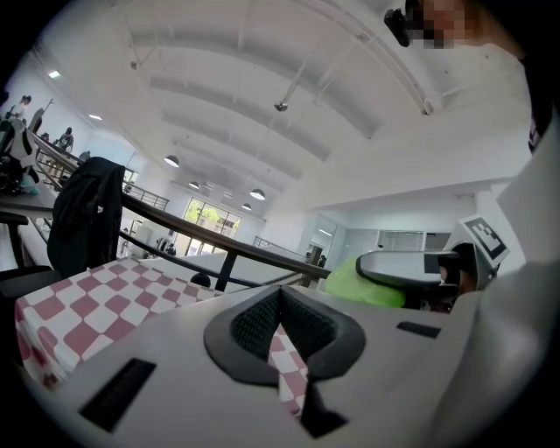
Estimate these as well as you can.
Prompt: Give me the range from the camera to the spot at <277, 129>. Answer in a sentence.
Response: The camera is separated from the spot at <277, 129> by 278 centimetres.

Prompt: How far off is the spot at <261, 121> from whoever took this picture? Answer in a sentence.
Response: In camera coordinates, the spot at <261, 121> has a depth of 265 centimetres.

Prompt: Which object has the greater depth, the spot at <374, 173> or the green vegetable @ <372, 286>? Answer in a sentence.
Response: Between the spot at <374, 173> and the green vegetable @ <372, 286>, the one lying at greater depth is the spot at <374, 173>.

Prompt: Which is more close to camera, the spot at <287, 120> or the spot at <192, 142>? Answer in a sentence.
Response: In the depth comparison of the spot at <287, 120> and the spot at <192, 142>, the closer one is the spot at <287, 120>.

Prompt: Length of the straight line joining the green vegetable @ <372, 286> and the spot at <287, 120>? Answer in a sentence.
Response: The green vegetable @ <372, 286> and the spot at <287, 120> sit about 339 centimetres from each other.

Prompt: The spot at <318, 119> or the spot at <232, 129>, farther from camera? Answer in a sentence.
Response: As for the spot at <318, 119> and the spot at <232, 129>, the farther away is the spot at <232, 129>.

